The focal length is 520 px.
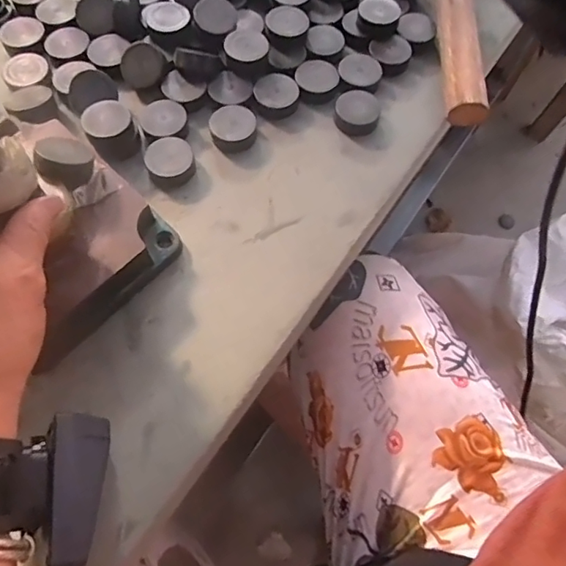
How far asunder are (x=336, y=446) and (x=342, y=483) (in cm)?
2.8

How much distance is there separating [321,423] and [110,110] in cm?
26.8

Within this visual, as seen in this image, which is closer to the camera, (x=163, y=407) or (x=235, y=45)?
(x=163, y=407)

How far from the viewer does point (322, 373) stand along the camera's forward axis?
1.243ft

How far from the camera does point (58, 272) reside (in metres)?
0.29

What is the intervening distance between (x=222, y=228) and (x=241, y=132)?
72 millimetres

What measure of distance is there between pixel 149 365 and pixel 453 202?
1.03m

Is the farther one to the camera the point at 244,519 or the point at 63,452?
the point at 244,519

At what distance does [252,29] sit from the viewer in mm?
395

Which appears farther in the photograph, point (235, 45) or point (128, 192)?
point (235, 45)

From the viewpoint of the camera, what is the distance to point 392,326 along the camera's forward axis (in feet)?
1.18

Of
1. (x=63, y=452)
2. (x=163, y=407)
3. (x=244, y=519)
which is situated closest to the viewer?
(x=63, y=452)

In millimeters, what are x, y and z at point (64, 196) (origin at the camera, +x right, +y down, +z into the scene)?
(-128, -51, 299)

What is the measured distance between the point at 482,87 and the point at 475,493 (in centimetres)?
27.7

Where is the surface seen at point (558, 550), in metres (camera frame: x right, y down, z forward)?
(0.135, 0.131, 0.262)

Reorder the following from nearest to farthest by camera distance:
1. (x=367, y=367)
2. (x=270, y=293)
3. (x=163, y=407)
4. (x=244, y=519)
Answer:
(x=163, y=407), (x=270, y=293), (x=367, y=367), (x=244, y=519)

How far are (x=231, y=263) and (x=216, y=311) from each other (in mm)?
34

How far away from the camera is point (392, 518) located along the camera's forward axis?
1.162 feet

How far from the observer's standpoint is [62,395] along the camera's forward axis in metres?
0.29

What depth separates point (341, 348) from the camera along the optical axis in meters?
0.36

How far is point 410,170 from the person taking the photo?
14.70 inches

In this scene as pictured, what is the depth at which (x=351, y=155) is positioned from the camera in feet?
1.22

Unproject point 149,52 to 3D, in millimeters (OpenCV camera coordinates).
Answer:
(-97, -168, 368)
